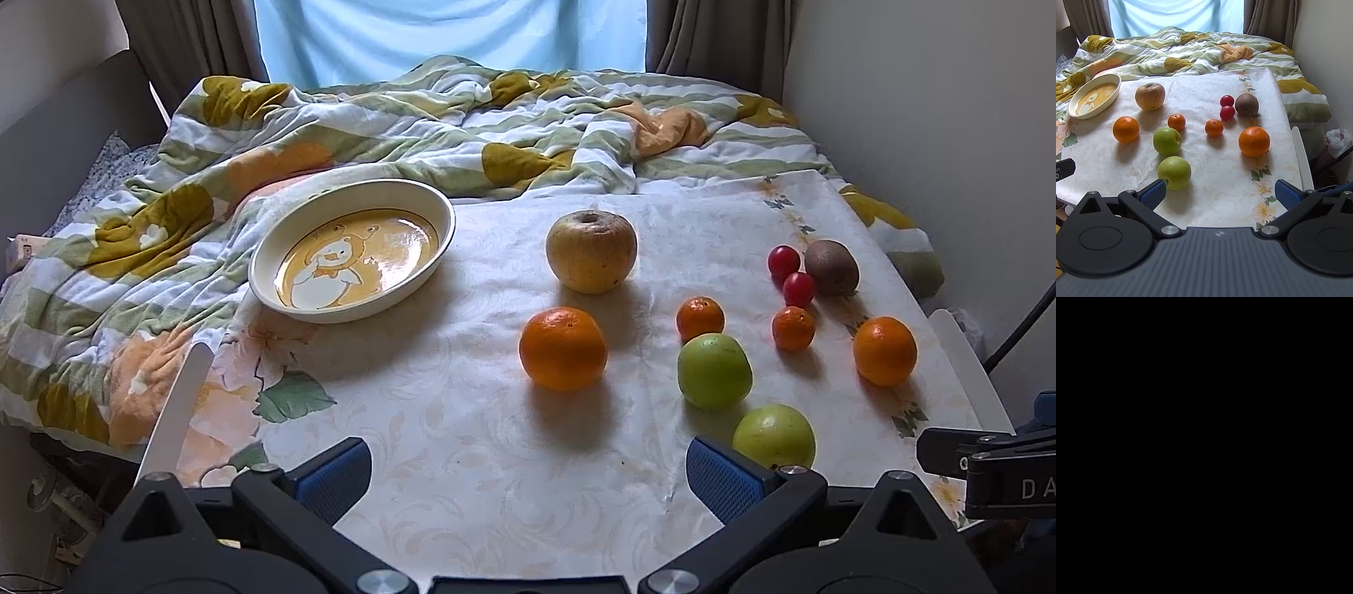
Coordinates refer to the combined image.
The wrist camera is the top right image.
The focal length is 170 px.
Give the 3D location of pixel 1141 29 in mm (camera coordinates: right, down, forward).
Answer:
(-644, -1128, 1268)

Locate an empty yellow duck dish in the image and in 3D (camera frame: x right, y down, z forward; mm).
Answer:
(1095,99), at (-333, -141, 424)

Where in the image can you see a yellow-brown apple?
(1150, 97)

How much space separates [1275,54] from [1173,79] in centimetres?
75.2

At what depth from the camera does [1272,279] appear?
0.03m

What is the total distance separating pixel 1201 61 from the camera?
2.433 feet

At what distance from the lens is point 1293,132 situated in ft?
0.98

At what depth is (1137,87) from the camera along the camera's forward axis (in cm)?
44.4

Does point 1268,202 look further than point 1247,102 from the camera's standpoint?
No

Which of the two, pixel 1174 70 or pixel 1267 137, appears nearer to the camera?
pixel 1267 137

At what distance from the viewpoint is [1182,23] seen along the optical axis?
1229 mm

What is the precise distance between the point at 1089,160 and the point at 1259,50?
3.397 feet

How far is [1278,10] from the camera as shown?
920 millimetres

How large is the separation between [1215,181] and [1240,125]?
0.441ft

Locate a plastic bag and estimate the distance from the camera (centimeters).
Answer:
[1338, 139], 59.5 centimeters

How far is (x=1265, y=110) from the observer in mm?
361

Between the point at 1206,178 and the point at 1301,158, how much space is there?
17.0 cm

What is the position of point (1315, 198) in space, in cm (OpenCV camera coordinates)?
(5.7, 2.7, 7.3)

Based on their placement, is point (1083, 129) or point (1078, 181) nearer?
point (1078, 181)

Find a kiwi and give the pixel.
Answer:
[1247, 104]

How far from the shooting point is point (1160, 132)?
0.941ft
